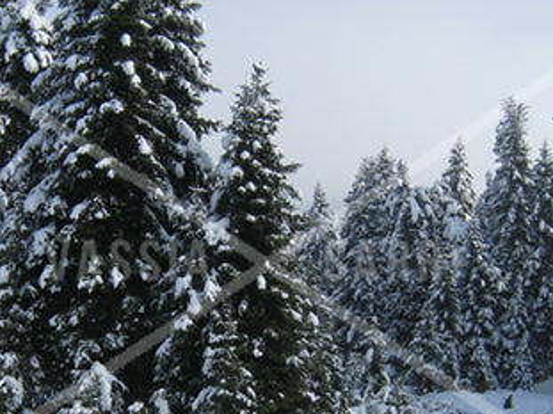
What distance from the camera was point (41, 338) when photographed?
1905 centimetres

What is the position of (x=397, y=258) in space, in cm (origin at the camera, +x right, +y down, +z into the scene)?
(725, 326, 4201)

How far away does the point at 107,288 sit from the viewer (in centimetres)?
1841

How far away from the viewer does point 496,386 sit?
43.1 m

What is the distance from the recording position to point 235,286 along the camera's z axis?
19.1m

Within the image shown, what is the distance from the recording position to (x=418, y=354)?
133 feet

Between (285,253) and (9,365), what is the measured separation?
330 inches

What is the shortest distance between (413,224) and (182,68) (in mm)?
22732

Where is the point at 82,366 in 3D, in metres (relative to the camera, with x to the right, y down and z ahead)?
(-5.31, 4.38, 17.43)

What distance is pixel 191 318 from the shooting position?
1844 cm

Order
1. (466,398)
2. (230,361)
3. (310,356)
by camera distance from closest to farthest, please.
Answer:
1. (230,361)
2. (310,356)
3. (466,398)

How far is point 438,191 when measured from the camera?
45.6 metres

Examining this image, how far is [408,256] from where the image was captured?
4162cm

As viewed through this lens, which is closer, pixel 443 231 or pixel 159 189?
pixel 159 189

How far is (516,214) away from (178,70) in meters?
31.1

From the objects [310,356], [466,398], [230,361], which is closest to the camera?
[230,361]

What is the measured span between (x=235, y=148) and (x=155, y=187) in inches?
104

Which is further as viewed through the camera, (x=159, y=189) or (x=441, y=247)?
(x=441, y=247)

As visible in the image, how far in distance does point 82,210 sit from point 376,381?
872 inches

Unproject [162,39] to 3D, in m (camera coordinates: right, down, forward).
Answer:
(-3.66, -5.25, 21.36)

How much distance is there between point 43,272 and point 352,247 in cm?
3039

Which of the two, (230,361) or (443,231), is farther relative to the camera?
(443,231)

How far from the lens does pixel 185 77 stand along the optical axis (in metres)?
23.3
